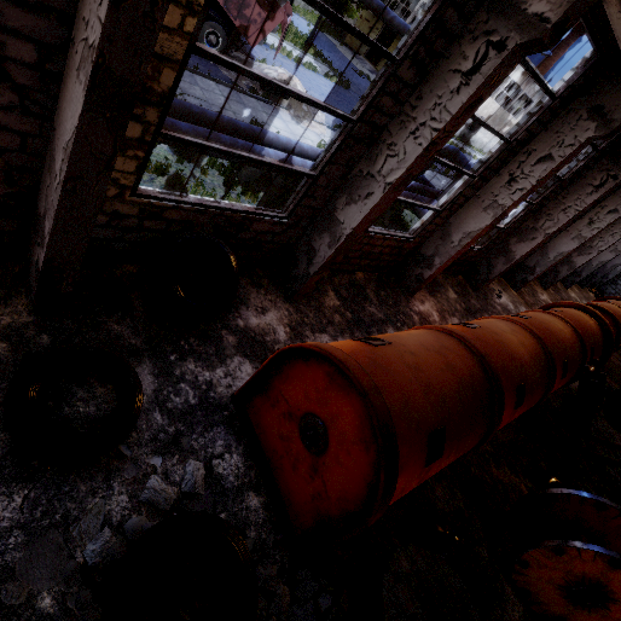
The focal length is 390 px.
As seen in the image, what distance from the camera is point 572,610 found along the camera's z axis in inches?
255

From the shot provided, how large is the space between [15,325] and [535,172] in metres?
10.2

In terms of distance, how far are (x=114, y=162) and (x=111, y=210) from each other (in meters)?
1.61

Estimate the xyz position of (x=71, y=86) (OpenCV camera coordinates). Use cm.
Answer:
(-217, -204, 327)

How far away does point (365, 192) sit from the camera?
21.4ft

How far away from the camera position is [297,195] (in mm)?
6713

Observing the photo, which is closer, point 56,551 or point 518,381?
point 56,551

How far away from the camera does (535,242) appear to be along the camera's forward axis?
13.0m

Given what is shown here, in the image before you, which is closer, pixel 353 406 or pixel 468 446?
pixel 353 406

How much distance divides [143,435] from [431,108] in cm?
603

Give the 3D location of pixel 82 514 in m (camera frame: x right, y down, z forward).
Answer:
(-2.30, 2.04, 3.95)

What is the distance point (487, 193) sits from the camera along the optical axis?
9.48 m

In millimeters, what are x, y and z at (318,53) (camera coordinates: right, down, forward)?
(612, -20467, 29369)

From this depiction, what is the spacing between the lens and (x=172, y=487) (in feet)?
14.8

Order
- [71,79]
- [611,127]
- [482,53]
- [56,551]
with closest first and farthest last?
[71,79] → [56,551] → [482,53] → [611,127]

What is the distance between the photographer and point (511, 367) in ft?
22.2

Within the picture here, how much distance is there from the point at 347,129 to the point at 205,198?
2.48 m

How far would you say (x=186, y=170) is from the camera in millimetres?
9373

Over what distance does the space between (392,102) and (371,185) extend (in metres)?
1.29

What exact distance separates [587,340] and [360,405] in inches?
379

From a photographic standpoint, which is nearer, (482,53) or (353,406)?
(353,406)

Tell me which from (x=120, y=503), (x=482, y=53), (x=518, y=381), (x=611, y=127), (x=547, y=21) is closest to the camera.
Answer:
(x=120, y=503)

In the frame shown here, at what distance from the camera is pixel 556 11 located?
449cm
